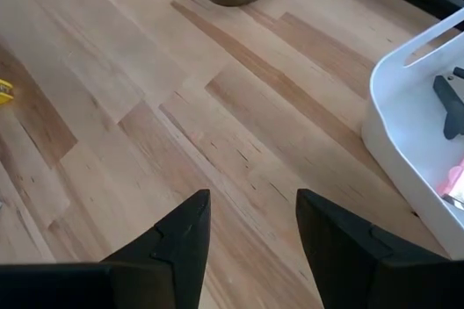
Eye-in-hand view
How much further along its pointing direction must the tool tip go to reach the level of the white bin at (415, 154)?
a) 7 cm
b) 11 cm
b) 11 cm
Sideways adjustment for the white bin?
a) 13 cm left
b) 13 cm right
b) 13 cm right
